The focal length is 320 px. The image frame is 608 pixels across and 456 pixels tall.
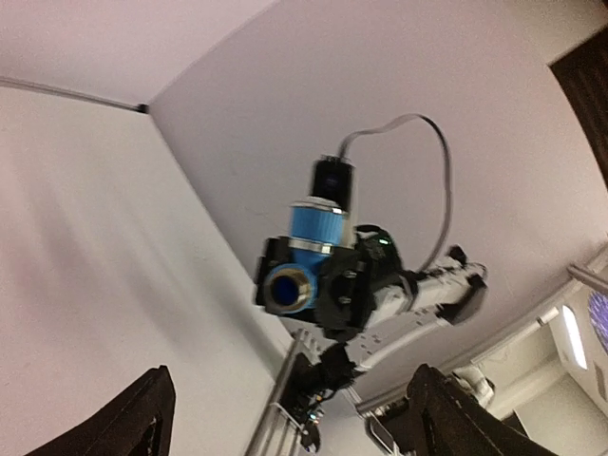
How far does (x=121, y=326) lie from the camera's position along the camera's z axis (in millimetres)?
370

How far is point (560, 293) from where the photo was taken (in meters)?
0.663

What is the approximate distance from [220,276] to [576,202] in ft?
3.029

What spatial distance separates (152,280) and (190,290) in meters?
0.090

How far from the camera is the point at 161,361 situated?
0.397 m

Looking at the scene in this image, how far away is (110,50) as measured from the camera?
1.729 ft

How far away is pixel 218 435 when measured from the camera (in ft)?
1.288

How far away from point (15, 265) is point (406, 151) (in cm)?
75.6

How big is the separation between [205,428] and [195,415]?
2.5cm

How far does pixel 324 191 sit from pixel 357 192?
492mm

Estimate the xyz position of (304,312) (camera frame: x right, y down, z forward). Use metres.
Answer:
(0.007, 0.071, 0.249)

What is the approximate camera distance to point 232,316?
62.0 cm

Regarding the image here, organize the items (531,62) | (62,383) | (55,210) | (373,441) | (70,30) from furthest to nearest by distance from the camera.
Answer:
(373,441) > (531,62) > (70,30) > (55,210) > (62,383)

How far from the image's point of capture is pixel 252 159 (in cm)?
78.1

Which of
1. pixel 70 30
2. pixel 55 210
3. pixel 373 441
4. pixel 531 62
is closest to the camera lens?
pixel 55 210

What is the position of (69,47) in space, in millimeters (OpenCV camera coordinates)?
(-419, -323, 438)

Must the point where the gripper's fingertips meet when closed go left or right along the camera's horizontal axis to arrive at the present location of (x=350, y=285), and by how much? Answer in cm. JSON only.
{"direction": "right", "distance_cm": 4.3}

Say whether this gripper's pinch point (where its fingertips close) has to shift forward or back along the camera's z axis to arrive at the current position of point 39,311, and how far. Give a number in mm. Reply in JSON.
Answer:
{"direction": "forward", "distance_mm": 177}

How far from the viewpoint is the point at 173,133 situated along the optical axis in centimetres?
80.6

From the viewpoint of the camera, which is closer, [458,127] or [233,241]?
[458,127]

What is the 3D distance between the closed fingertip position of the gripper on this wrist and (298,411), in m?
0.578

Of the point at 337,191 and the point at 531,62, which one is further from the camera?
the point at 531,62

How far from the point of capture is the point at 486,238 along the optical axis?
703 millimetres

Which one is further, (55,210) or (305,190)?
(305,190)

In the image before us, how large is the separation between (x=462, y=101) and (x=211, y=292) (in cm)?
70.8

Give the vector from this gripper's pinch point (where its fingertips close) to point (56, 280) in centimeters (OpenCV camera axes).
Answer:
(-29.0, 1.9, 22.0)

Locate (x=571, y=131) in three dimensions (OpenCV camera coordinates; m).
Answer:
(0.725, -0.239, 0.613)
